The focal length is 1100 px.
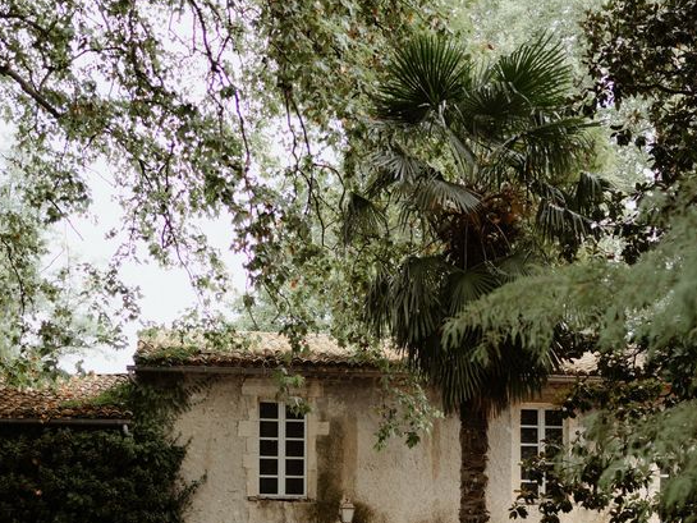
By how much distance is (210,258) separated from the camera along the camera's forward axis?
34.6 ft

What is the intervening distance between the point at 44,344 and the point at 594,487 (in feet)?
16.4

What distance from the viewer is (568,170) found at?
445 inches

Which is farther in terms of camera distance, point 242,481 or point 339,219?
point 242,481

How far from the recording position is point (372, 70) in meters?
10.9

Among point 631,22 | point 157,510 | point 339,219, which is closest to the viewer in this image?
point 631,22

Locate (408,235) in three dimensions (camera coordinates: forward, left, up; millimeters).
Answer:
(12770, -698, 297)

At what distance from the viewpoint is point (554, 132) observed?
11.0 metres

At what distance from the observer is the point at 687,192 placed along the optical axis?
4.63 m

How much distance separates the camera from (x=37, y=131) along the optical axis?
10.8m

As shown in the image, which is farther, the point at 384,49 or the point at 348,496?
the point at 348,496

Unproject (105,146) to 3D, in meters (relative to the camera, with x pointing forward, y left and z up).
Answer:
(10.93, 2.43, 1.15)

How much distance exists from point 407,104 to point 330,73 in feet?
6.58

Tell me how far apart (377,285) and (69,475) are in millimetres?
4965

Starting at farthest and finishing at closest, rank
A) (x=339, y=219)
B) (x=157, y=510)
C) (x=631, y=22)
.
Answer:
1. (x=157, y=510)
2. (x=339, y=219)
3. (x=631, y=22)

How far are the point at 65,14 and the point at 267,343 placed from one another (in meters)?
6.65

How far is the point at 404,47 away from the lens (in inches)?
420

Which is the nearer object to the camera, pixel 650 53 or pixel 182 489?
pixel 650 53

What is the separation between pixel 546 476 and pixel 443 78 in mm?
4055

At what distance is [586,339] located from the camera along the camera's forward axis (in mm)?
10561

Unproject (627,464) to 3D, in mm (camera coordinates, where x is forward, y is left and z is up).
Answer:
(6562, -1661, -1212)

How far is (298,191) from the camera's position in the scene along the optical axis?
9.78 meters

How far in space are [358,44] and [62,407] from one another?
6.51m
